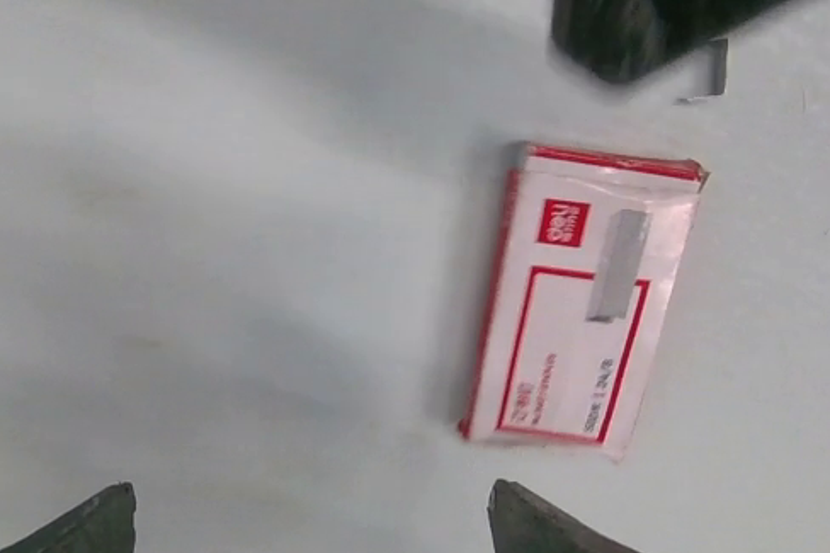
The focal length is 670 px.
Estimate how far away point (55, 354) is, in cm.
18.5
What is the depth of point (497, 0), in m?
0.136
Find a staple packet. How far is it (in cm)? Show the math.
Location: (584, 298)
Edge pixels: (490, 282), (664, 316)
Span in the image = √((664 − 490)² + (316 − 282)²) = 177 px
Physical span ≈ 4.3 cm
Distance = focal length × physical span / span in the image = 670 × 4.3 / 177 = 16.3 cm
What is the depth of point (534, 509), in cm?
11.4
